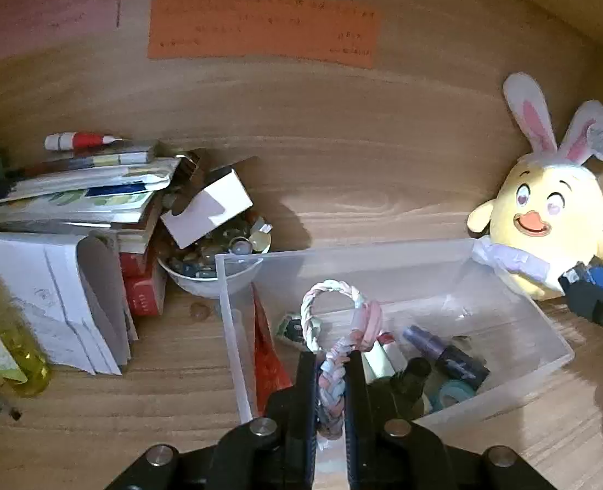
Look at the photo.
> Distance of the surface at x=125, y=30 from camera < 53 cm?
yes
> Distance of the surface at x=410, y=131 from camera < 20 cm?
no
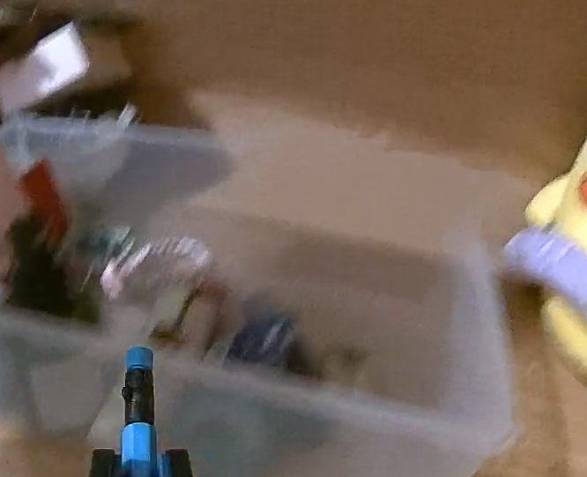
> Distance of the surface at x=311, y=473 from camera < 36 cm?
yes
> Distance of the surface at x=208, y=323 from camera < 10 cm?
no
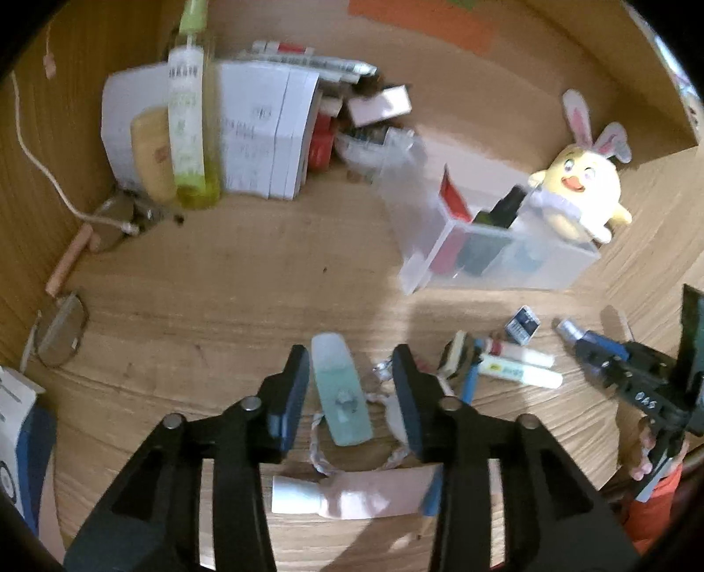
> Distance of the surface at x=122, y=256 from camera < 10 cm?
no
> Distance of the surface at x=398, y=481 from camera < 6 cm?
no
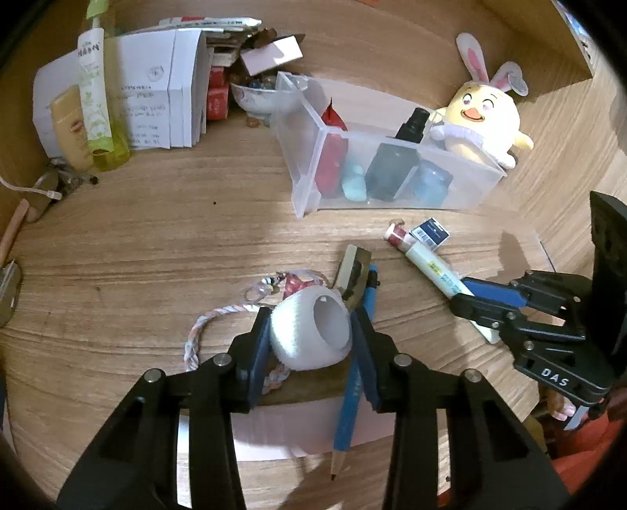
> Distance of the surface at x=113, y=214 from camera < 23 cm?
yes
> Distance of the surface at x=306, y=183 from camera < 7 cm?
no
